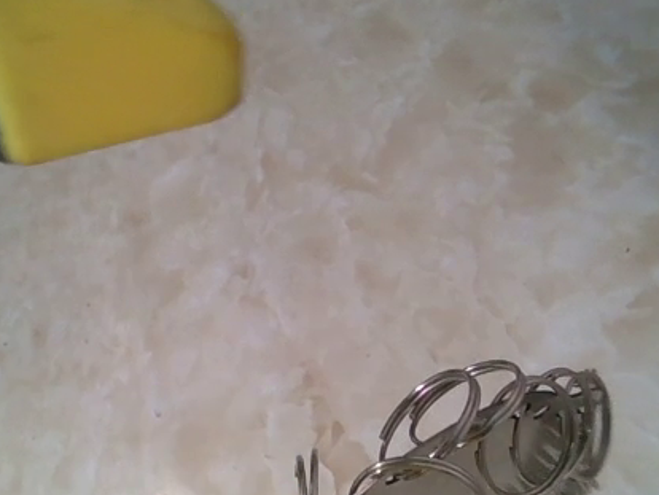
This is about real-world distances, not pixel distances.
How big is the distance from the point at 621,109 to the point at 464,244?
0.134 metres

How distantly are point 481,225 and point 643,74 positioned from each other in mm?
147

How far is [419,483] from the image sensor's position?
0.323 meters

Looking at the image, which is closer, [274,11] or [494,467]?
[494,467]

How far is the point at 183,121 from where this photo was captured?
3.80 inches

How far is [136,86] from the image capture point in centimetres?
9.0

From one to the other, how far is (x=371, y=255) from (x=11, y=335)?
28.1 cm

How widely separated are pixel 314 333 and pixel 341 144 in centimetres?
14.9

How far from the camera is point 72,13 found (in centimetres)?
8.1

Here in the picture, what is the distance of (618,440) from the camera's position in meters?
0.308

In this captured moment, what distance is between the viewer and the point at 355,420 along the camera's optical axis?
351mm

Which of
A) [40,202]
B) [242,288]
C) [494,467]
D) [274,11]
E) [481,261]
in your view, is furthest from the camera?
[274,11]

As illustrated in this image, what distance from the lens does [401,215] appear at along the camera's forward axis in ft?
1.363

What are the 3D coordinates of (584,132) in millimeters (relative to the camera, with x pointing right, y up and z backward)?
(161, 71, -407)

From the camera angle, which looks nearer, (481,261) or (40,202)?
(481,261)

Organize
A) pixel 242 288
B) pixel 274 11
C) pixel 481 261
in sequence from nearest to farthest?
pixel 481 261, pixel 242 288, pixel 274 11

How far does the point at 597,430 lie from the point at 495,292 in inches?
3.71

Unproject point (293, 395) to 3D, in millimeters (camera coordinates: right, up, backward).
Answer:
(-22, -89, -369)

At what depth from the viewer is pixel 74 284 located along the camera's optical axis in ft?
1.540

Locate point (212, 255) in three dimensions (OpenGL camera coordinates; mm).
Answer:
(-83, -6, -444)

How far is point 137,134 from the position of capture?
96 mm

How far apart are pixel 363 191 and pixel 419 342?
12.0 centimetres

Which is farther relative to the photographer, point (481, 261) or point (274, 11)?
point (274, 11)
